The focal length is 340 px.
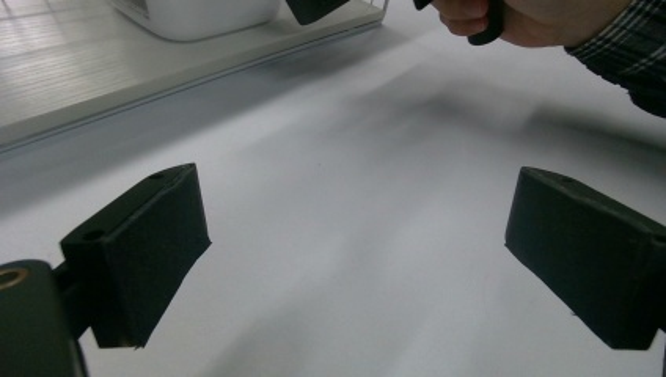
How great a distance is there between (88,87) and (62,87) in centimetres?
1.3

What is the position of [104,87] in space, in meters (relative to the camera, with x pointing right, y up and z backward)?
(-0.135, 0.060, -0.200)

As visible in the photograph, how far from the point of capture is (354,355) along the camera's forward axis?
13.6 cm

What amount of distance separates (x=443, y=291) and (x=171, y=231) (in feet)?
0.422

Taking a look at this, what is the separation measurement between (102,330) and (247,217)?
0.358 ft

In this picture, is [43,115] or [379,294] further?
[43,115]

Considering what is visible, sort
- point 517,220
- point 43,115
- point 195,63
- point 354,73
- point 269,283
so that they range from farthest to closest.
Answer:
point 354,73 → point 195,63 → point 43,115 → point 269,283 → point 517,220

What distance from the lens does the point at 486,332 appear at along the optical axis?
152 mm

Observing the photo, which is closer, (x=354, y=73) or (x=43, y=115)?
(x=43, y=115)

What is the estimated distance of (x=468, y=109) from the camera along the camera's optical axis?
28.4 cm

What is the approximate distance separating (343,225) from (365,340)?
5.9cm

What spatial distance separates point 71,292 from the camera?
0.195 ft

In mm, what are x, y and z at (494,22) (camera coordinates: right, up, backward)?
(113, 117, -238)

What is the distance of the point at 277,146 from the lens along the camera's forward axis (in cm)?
21.4

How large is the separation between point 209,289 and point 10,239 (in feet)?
0.292

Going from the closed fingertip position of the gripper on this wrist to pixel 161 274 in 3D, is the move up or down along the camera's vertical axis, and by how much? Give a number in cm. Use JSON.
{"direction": "down", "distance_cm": 1.7}

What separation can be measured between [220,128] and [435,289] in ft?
0.519

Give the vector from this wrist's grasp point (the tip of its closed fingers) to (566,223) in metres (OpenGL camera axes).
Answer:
(0.044, -0.006, 0.033)

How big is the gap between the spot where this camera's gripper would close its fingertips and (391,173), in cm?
10.7

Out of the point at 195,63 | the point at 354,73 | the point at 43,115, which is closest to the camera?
the point at 43,115

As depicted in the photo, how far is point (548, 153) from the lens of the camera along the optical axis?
0.260 meters

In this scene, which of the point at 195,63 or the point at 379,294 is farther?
the point at 195,63

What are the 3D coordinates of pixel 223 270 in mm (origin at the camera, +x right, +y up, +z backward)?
(-49, -37, -152)

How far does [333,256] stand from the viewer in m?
0.166

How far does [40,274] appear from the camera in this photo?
0.059 metres

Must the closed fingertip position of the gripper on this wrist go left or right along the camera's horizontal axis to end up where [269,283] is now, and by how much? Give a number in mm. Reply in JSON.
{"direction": "left", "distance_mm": 38}

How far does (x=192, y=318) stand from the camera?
0.136 metres
